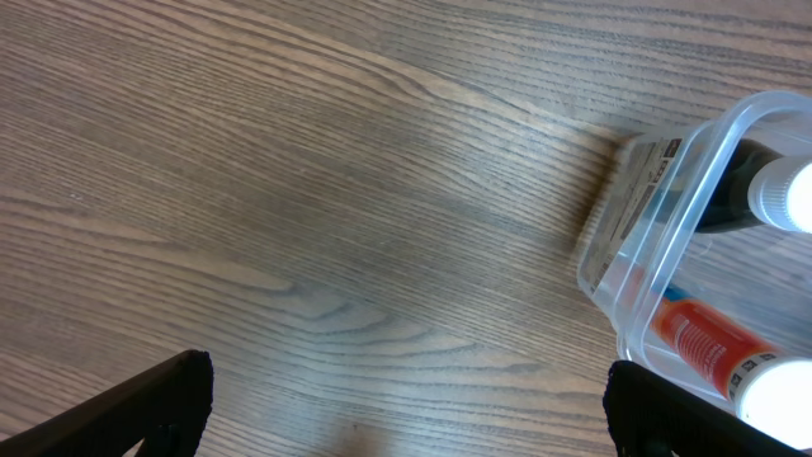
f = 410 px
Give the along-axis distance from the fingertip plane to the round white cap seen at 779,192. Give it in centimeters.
7.6
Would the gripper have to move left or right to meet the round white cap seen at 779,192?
right
